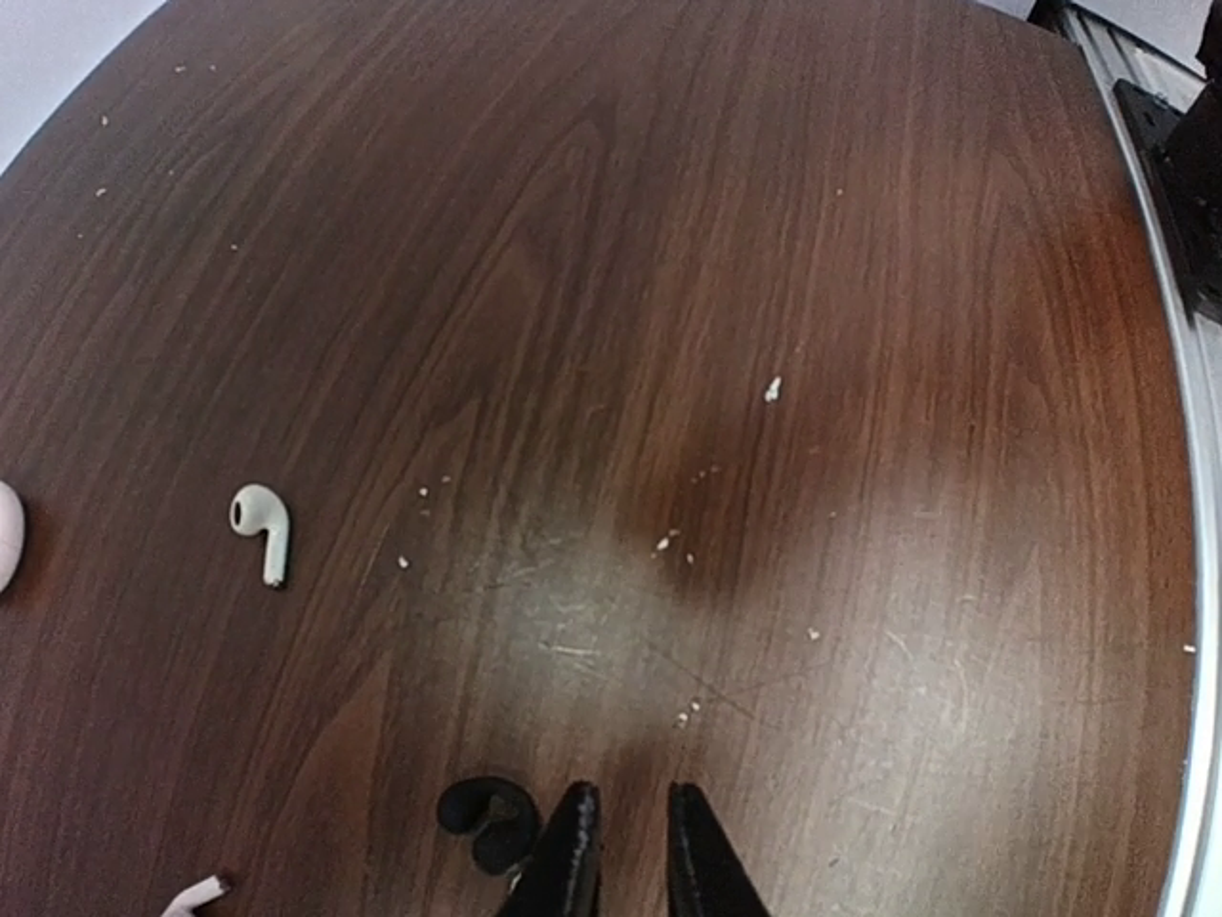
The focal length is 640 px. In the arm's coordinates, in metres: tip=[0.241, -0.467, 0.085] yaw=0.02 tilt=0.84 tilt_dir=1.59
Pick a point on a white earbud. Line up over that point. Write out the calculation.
White earbud: at (256, 511)
Spot straight below the gripper: (633, 784)
Offset right in the image ~ -0.114 m
Offset up in the image ~ 0.070 m
Image right, in the arm's axes = (cos(yaw), sin(yaw)) = (cos(0.02), sin(0.02)) = (1.000, 0.020)
Image up, in the arm's axes = (-sin(yaw), cos(yaw)) = (-0.020, 1.000)
Move = offset right * image right + offset up * image up = -0.114 * (1.000, 0.020) + 0.070 * (-0.020, 1.000) = (-0.115, 0.068) m
New position = tip + move = (0.241, -0.467) + (-0.115, 0.068) = (0.126, -0.399) m
Length of the move = sqrt((-0.115)**2 + 0.068**2) = 0.134 m
Lined up already (within 0.02 m)? 0.134 >= 0.02, so no
